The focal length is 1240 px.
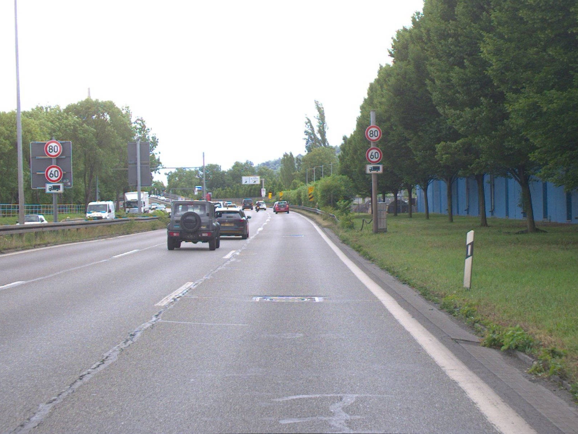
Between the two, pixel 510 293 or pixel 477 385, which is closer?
pixel 477 385

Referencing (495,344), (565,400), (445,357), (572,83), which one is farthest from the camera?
(572,83)

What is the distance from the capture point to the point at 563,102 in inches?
940

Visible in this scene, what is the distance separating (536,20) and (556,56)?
6.12m

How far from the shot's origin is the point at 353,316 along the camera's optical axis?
17.3 meters

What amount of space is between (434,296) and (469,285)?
1208mm

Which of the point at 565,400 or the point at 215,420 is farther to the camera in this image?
the point at 565,400

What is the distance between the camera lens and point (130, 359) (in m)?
12.1

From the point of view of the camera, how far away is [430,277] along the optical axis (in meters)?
25.2

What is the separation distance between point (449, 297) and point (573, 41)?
801 cm

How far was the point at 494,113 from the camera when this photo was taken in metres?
36.0

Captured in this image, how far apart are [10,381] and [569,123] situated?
51.6 ft

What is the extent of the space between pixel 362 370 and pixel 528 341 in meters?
2.24

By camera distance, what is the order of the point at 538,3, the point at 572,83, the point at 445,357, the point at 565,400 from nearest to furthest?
the point at 565,400
the point at 445,357
the point at 538,3
the point at 572,83

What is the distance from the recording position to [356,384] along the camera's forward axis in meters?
10.6

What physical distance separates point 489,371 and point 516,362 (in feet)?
3.66

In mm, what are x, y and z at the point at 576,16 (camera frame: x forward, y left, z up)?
(25805, -6014, 4155)

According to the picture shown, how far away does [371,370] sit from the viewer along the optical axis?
1154 centimetres

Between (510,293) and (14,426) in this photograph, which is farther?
(510,293)

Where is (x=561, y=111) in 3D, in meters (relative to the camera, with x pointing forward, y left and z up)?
(23.55, -5.21, 2.00)

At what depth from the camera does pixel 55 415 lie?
898 centimetres

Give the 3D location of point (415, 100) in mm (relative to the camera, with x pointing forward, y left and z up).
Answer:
(50002, -5121, 4703)

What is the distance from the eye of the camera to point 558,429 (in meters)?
8.63
